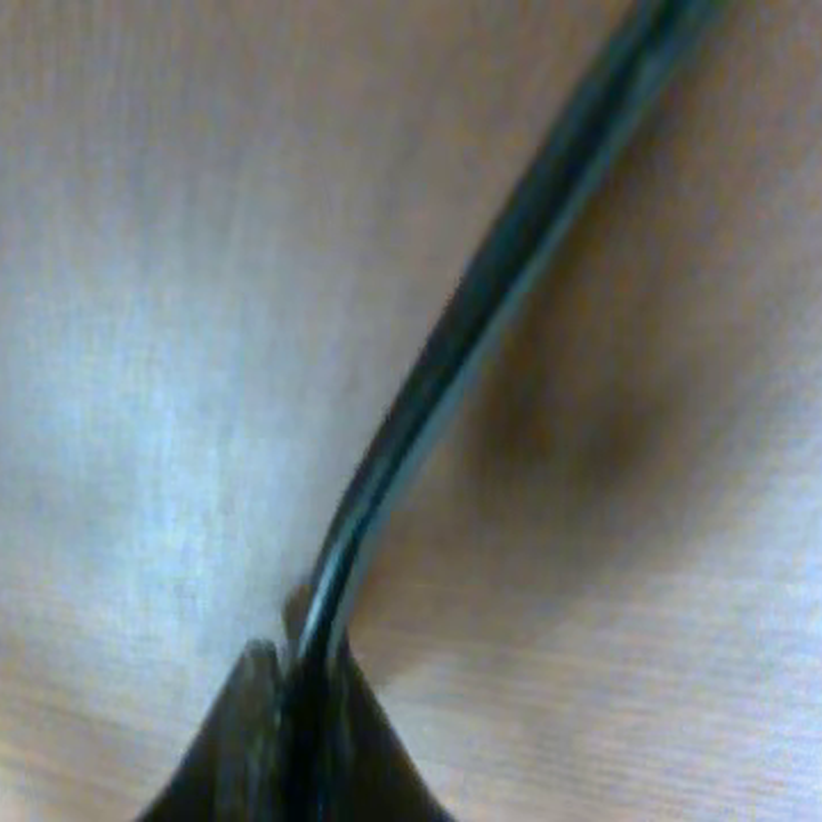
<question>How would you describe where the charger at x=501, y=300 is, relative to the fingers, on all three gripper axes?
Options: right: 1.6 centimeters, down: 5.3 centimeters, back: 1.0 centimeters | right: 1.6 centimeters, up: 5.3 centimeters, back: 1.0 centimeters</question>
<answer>right: 1.6 centimeters, up: 5.3 centimeters, back: 1.0 centimeters</answer>
